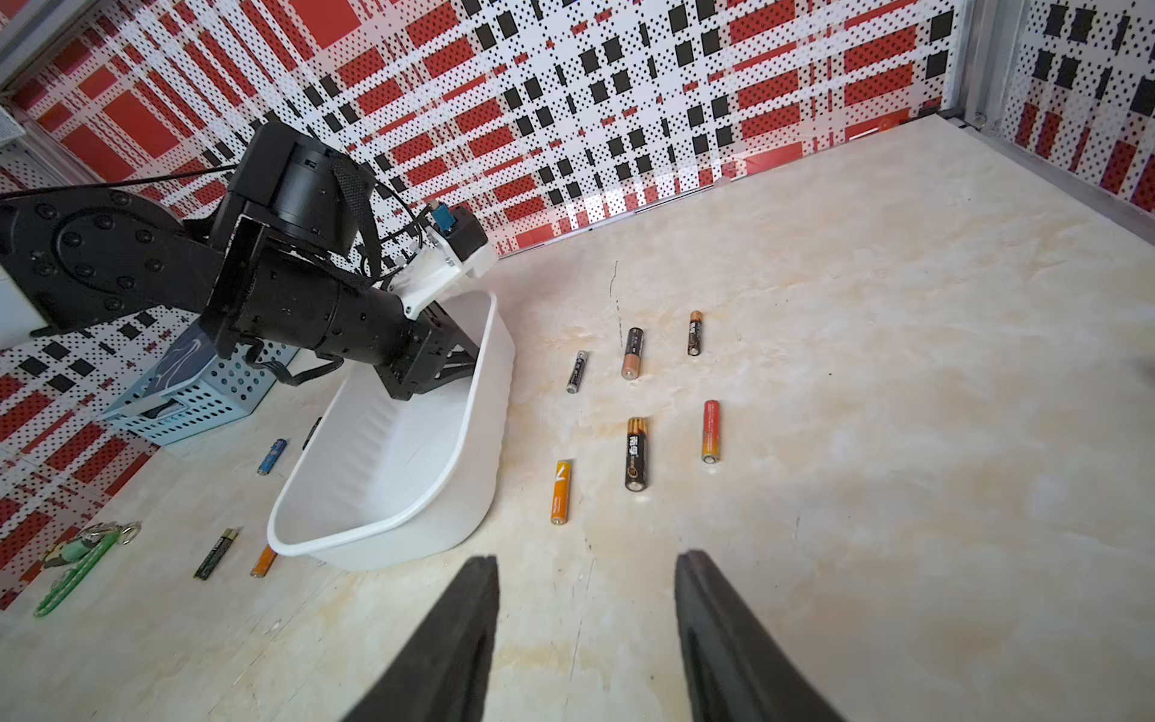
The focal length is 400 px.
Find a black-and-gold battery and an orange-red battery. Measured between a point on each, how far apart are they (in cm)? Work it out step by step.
Black-and-gold battery: at (635, 429), depth: about 29.2 cm
Orange-red battery: at (711, 419), depth: about 27.6 cm
Difference in the image plane: about 5.1 cm
Depth difference = 29.2 - 27.6 = 1.6 cm
Total distance = sqrt(difference in the image plane^2 + depth difference^2) = sqrt(5.1^2 + 1.6^2) = 5.3 cm
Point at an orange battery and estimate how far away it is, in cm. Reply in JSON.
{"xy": [559, 517], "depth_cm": 27.1}
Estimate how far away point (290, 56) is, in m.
0.530
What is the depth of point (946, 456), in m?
0.217
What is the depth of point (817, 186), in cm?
43.6
